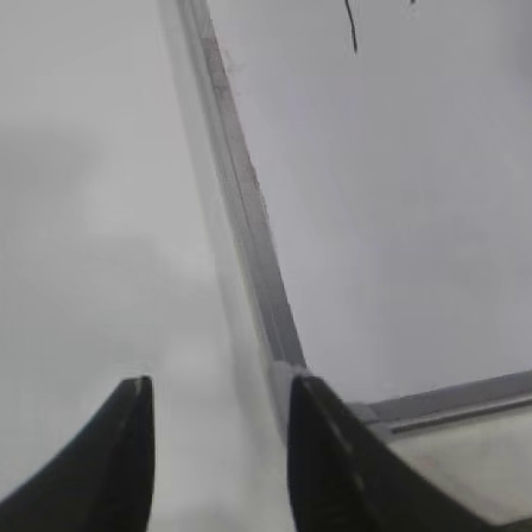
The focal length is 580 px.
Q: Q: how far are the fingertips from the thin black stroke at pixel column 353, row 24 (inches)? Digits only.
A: 14.5
